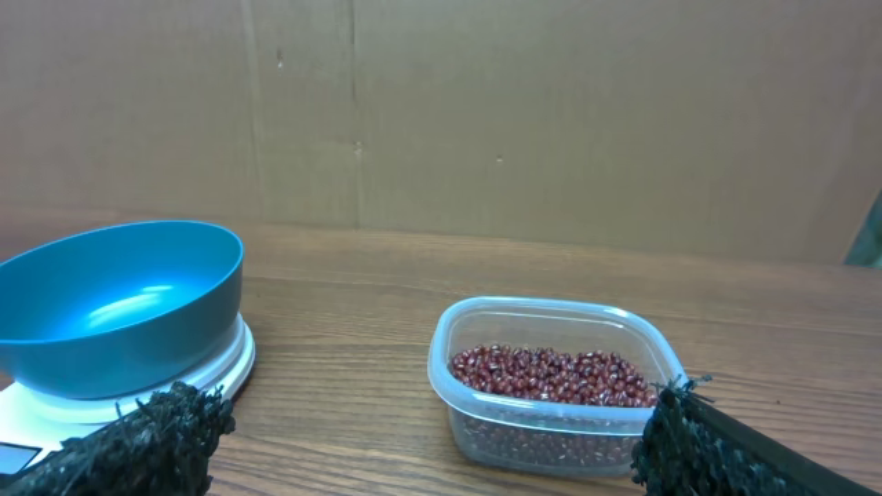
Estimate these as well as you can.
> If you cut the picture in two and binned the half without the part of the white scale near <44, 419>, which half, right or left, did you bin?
right
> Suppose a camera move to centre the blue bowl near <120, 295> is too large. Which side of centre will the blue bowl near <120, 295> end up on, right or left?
right
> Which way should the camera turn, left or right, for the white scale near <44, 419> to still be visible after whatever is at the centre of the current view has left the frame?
left
